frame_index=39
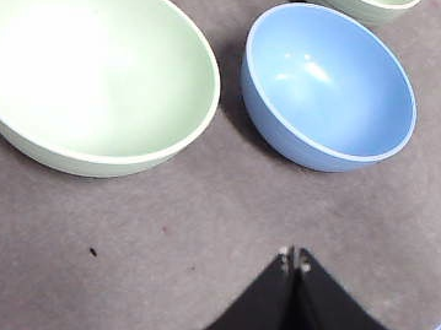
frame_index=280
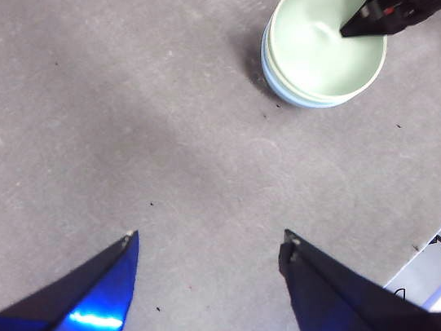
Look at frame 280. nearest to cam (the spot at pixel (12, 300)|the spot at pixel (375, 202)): The spot at pixel (12, 300)
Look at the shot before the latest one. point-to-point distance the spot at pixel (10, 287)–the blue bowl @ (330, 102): 26.1 cm
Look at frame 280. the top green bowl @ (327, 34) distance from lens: 46.6 cm
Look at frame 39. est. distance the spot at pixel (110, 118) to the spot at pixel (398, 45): 30.2 cm
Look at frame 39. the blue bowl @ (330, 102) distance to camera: 43.8 cm
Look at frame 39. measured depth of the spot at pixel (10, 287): 30.4 cm
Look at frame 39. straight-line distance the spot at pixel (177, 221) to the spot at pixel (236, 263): 4.5 cm
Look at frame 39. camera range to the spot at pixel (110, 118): 36.9 cm
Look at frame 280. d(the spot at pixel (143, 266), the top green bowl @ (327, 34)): 36.1 cm
